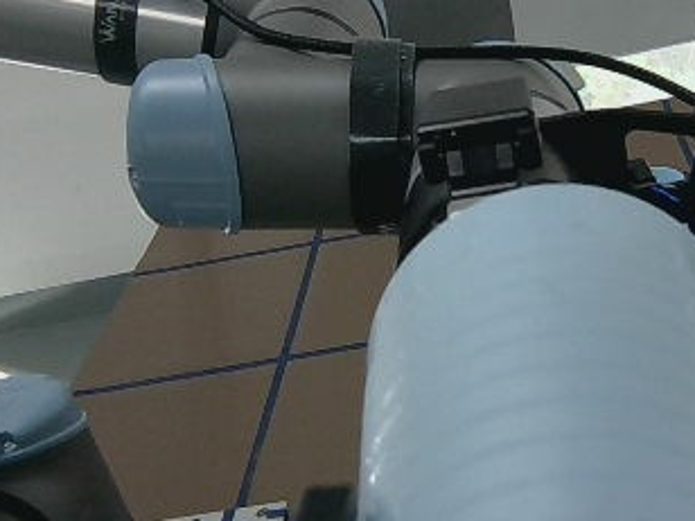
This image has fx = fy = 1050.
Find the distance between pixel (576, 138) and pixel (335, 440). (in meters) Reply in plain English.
Roughly 0.671m.
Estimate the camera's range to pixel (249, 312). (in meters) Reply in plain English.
Roughly 1.234m from the viewpoint.
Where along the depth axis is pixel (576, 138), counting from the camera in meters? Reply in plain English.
0.364m or so.
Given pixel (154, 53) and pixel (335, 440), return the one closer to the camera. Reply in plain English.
Pixel (154, 53) is in front.
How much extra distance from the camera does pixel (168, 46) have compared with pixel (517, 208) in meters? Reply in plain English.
Pixel (168, 46) is farther by 0.342m.
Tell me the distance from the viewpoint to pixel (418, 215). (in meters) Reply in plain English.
That's 0.336m.
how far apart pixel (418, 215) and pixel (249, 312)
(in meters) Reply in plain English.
Estimated: 0.910m.
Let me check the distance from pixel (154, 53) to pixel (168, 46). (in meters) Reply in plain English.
0.008m
